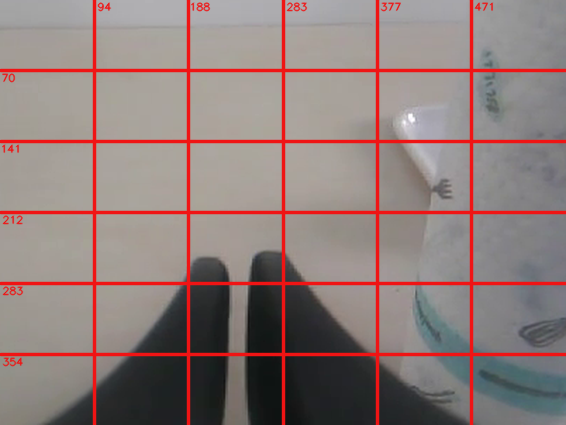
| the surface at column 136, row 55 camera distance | 59.5 cm |
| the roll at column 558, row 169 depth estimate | 20.2 cm |
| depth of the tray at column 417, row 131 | 50.4 cm |
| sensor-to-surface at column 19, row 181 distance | 44.0 cm |
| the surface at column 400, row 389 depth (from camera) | 7.9 cm |
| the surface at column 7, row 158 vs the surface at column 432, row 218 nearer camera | The surface at column 432, row 218 |
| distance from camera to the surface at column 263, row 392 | 10.0 cm |
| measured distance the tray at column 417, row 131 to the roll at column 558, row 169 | 30.6 cm |
